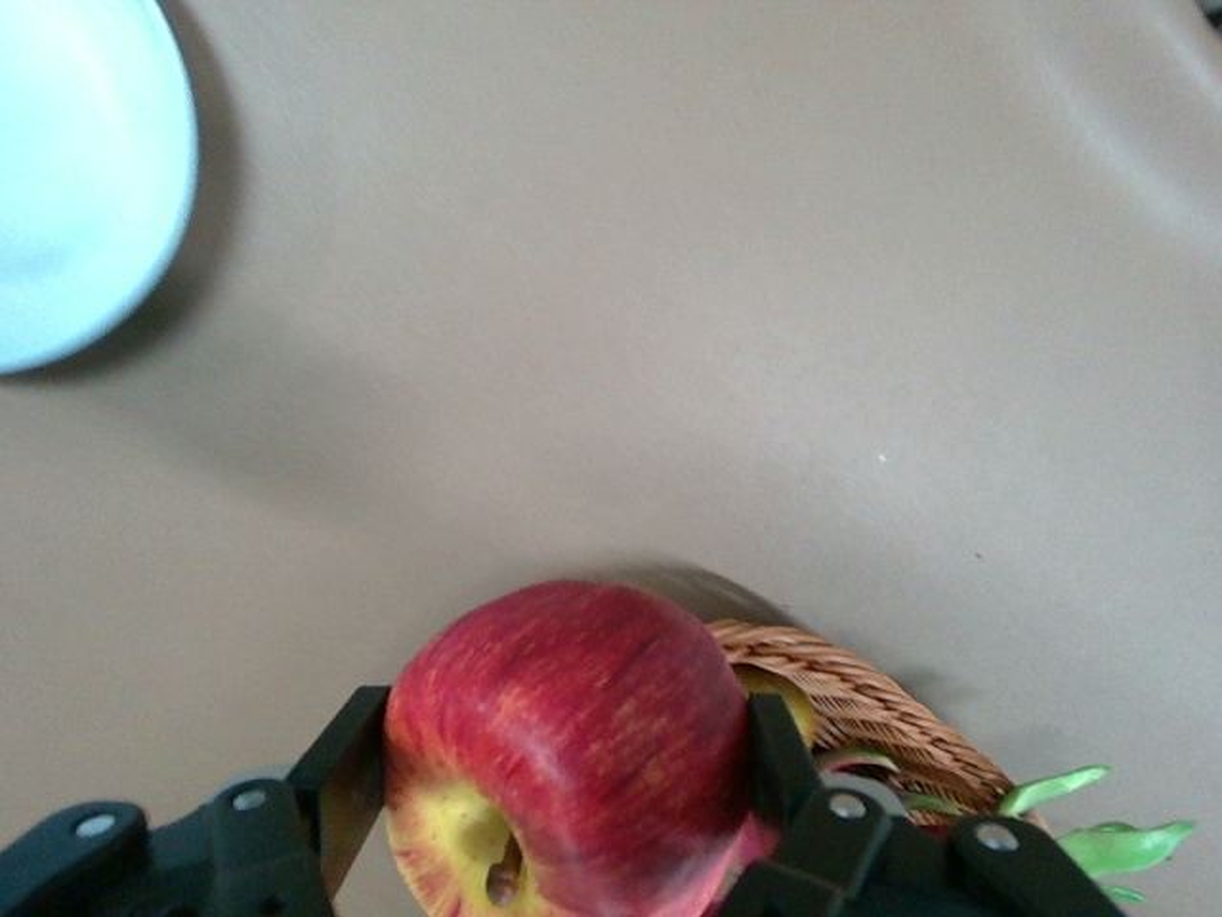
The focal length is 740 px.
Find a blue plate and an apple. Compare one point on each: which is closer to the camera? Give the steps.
Blue plate: pixel (100, 138), depth ≈ 29.9 cm
Apple: pixel (566, 746), depth ≈ 11.6 cm
Comparison: 11.6 < 29.9
Answer: apple
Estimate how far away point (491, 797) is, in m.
0.120
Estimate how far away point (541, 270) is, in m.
0.342
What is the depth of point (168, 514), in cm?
34.5
